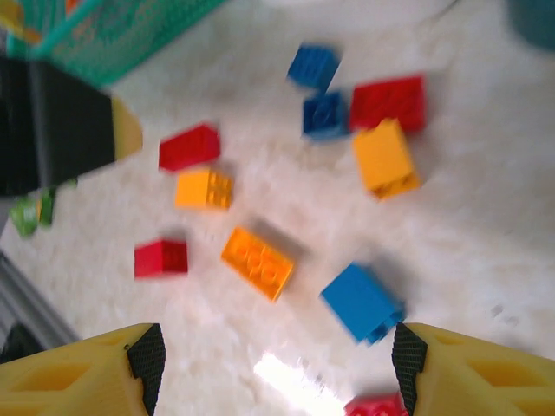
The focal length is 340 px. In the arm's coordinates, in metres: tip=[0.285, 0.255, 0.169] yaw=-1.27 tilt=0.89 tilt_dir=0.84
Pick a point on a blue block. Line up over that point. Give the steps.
Blue block: at (362, 302)
Where the gripper would land: (393, 324)
Gap right in the image ≈ -0.016 m
Gap up in the image ≈ 0.012 m
Image right, in the arm's axes = (cos(yaw), sin(yaw)) = (cos(-1.27), sin(-1.27)) = (0.296, -0.955)
Image up, in the arm's axes = (-sin(yaw), cos(yaw)) = (0.955, 0.296)
Move = gap right · image right + gap up · image up = -0.016 · (0.296, -0.955) + 0.012 · (0.955, 0.296) = (0.007, 0.019) m
Goal = tip + move = (0.285, 0.255) + (0.007, 0.019) = (0.292, 0.274) m
Length of the move = √(0.007² + 0.019²) = 0.02025 m
Lined up already (within 0.02 m)? 0.02025 ≥ 0.02, so no
